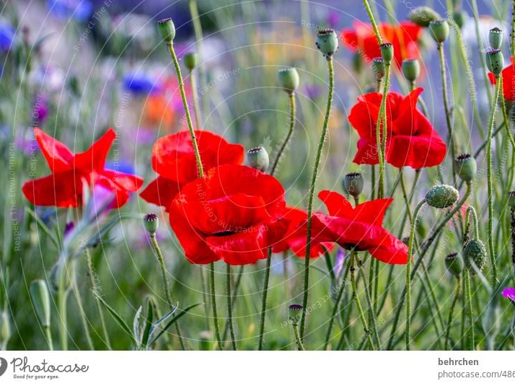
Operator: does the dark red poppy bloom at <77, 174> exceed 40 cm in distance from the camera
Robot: yes
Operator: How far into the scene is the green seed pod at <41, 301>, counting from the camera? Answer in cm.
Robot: Roughly 69.0 cm from the viewpoint.
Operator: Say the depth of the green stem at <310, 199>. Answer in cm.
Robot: Looks like 66.8 cm.
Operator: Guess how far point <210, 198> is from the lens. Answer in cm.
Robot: Around 66.7 cm.
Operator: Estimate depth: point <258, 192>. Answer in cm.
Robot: Depth: 67.4 cm.
